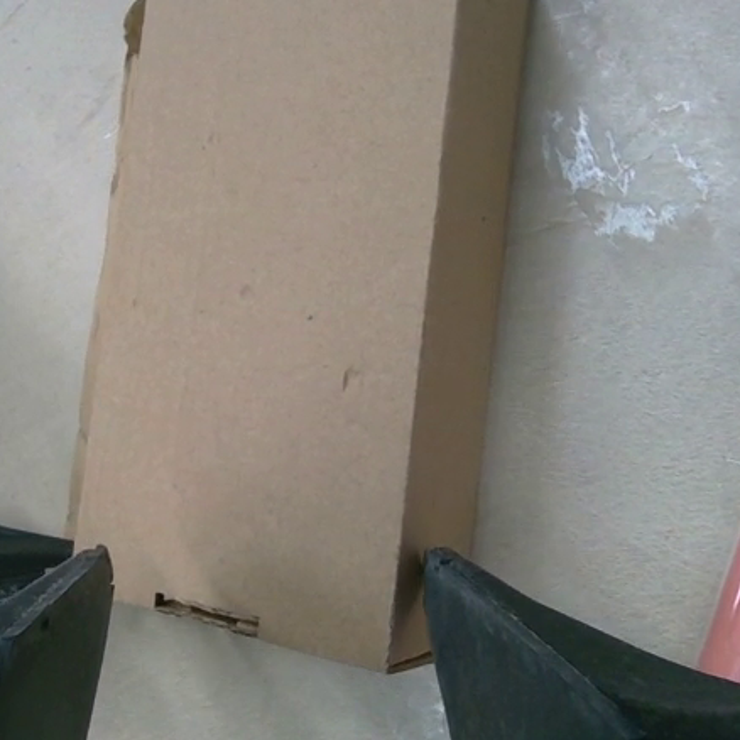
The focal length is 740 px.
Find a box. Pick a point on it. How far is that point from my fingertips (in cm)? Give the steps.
Where the fingertips would meet: at (267, 545), depth ~ 14.8 cm
Box: at (286, 406), depth ~ 16.2 cm
Forward = object depth - fingertip depth = 16.2 - 14.8 = 1.4 cm
Right of the fingertips ~ 0.4 cm
Down from the fingertips ~ -2.8 cm
Straight-line distance = sqrt(forward**2 + right**2 + down**2) = sqrt(1.4**2 + 0.4**2 + (-2.8)**2) = 3.2 cm
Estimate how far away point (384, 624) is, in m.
0.144
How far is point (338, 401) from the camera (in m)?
0.155
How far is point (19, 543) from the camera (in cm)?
22.6
